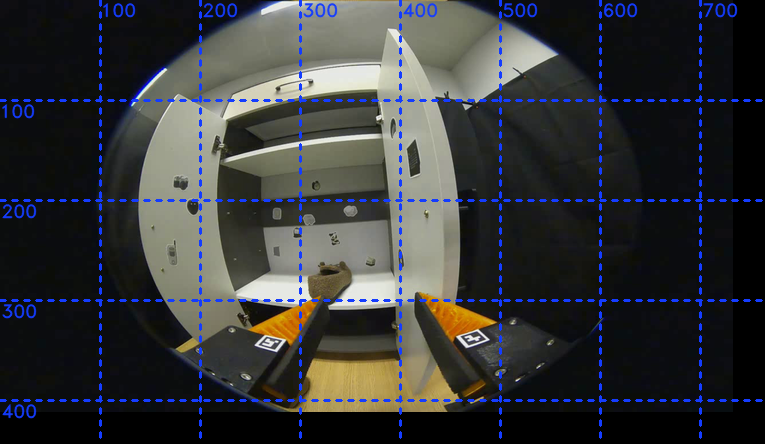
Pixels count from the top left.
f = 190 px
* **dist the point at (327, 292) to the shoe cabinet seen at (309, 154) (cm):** 44.4
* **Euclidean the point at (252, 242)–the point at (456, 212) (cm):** 68.7
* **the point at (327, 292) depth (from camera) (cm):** 40.4
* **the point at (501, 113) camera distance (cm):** 67.1
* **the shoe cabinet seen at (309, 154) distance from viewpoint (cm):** 51.5
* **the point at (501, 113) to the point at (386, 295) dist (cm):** 113.6
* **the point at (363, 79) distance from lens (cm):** 40.3
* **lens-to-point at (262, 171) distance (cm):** 60.1
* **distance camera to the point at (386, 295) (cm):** 44.2
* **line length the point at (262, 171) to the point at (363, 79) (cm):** 51.1
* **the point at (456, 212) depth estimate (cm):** 13.5
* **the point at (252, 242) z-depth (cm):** 57.9
